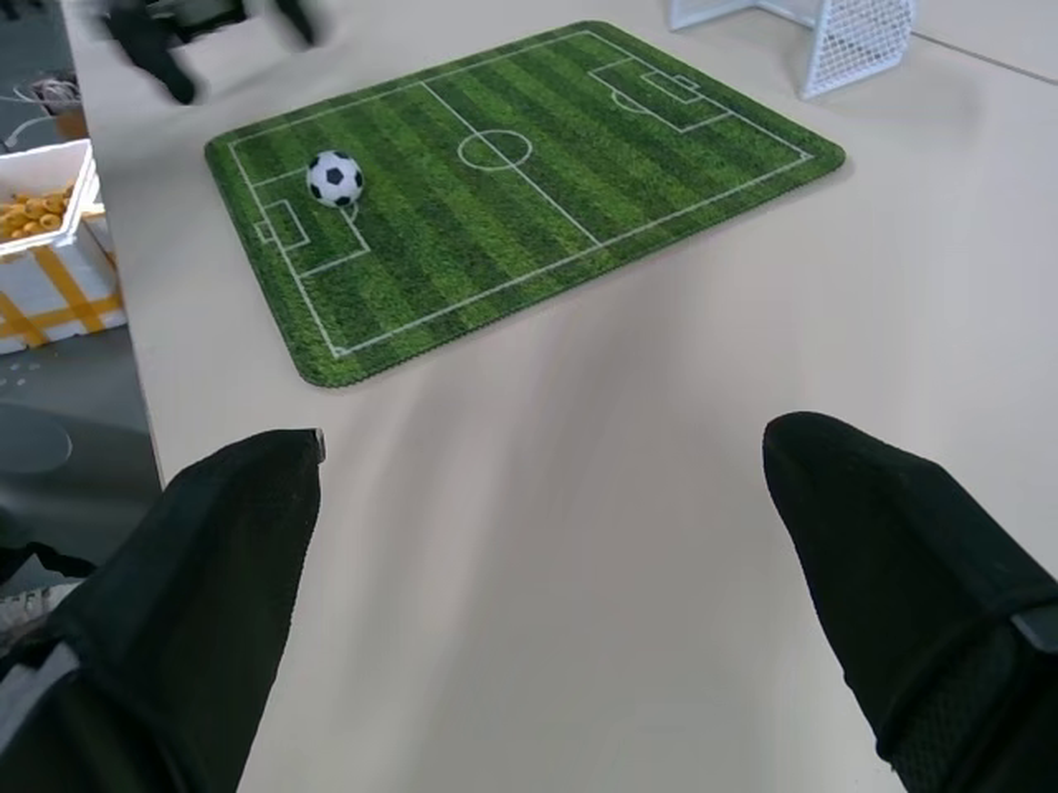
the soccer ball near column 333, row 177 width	23 mm.
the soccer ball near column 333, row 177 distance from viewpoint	269 mm.
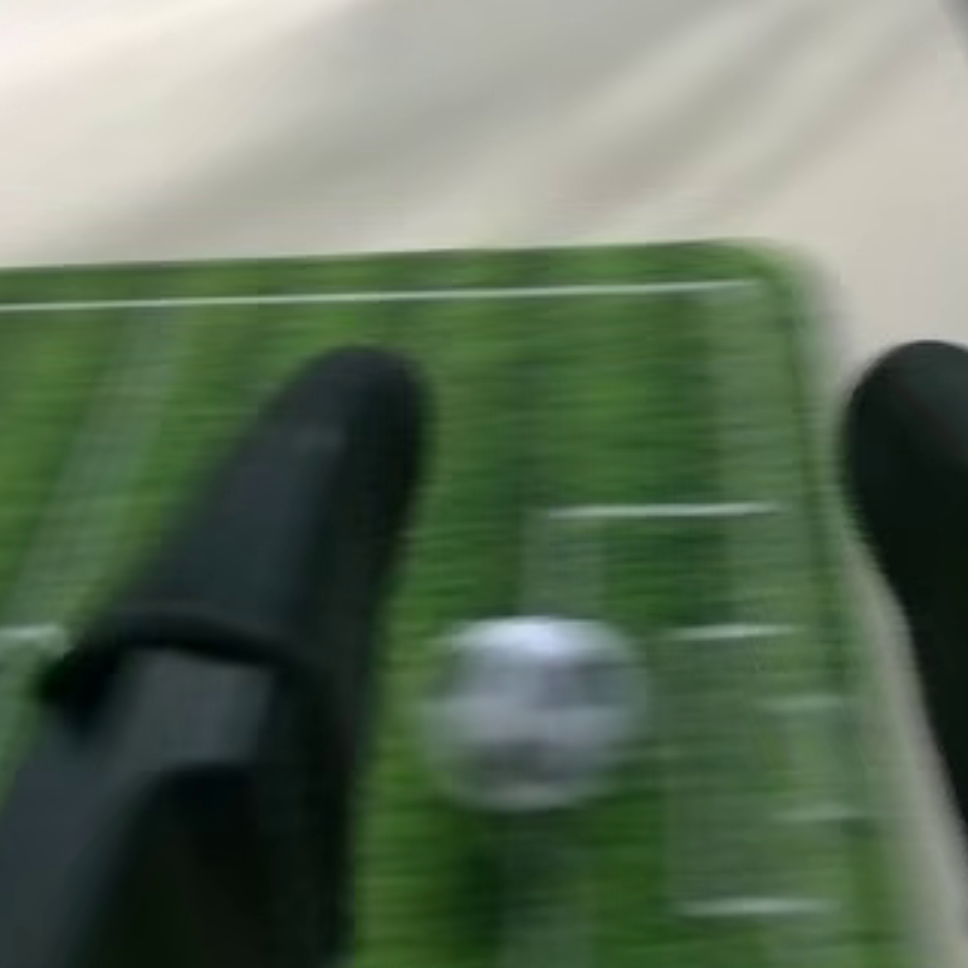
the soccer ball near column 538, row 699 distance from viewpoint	153 mm.
